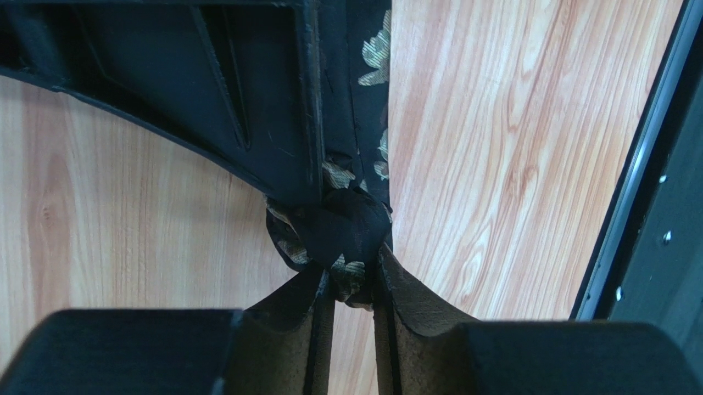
the surface at (218,270) depth value (centimeters):
15.9
the surface at (679,153) or the small roll at (342,226) in front:
small roll at (342,226)
distance camera to the surface at (642,240) (centimeters):
20.6
distance between the surface at (679,153) and the small roll at (342,226) (centimeters):
20.1
line length the surface at (642,240) to the surface at (218,270) (centimeters):
23.4
range to the surface at (9,174) (centimeters):
13.2
depth to the surface at (502,129) (centimeters):
17.0
